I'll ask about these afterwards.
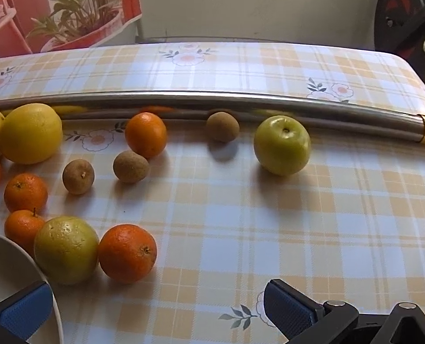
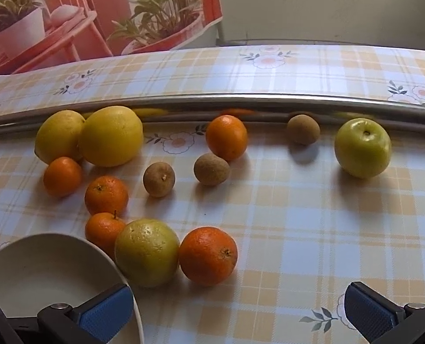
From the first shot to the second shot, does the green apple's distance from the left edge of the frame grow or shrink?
grow

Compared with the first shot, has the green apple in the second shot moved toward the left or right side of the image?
right

